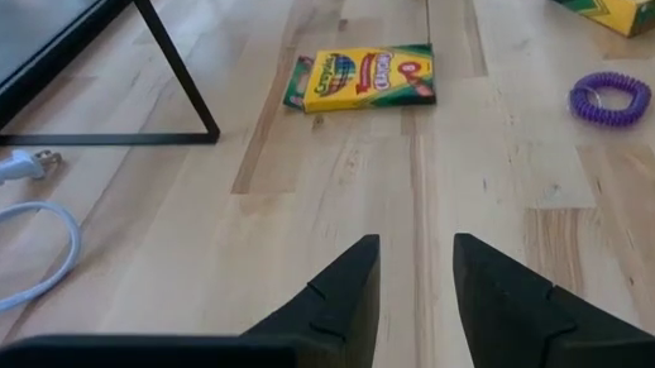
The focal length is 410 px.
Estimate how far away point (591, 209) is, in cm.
22.4
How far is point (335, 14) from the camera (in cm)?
41.3
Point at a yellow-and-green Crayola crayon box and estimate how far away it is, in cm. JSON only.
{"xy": [347, 79], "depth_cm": 31.6}
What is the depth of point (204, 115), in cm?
28.3
